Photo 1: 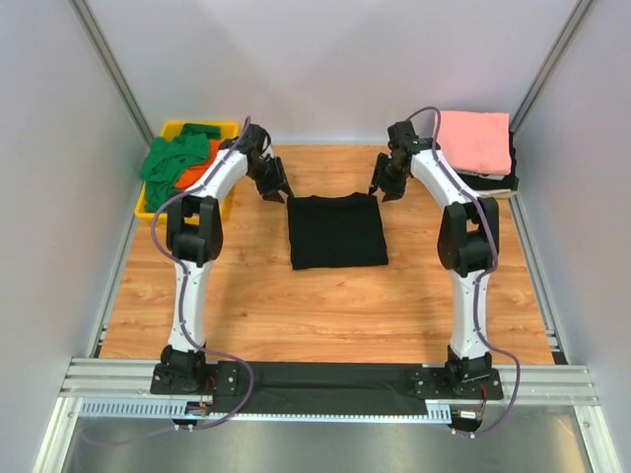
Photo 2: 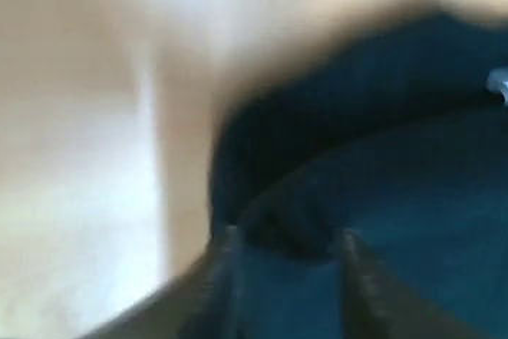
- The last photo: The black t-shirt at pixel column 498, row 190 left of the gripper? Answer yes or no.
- no
